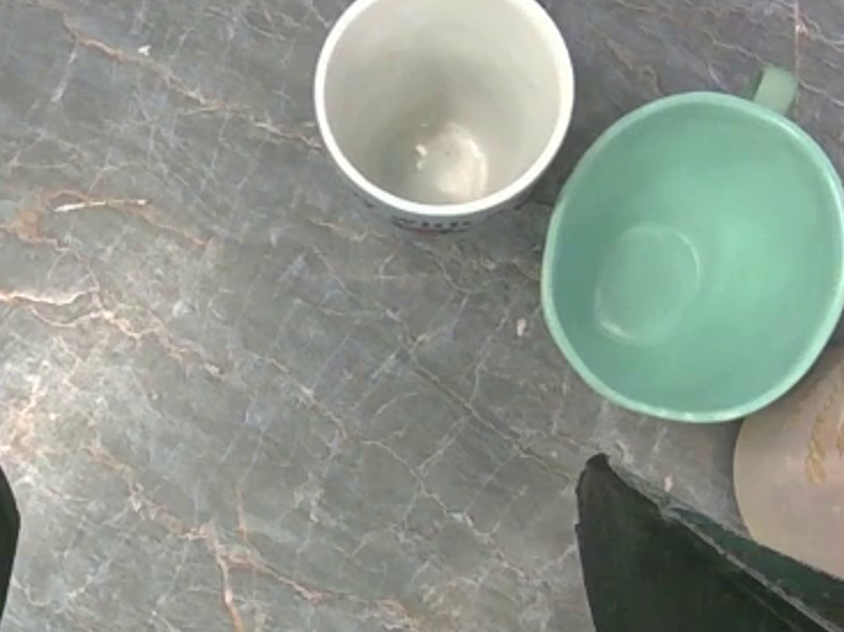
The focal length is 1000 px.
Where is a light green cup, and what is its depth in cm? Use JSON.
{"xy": [697, 244], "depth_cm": 33.5}
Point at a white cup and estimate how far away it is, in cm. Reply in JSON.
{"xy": [447, 60], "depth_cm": 30.2}
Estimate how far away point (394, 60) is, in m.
0.291
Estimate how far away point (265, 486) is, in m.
0.350
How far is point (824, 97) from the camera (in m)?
0.343
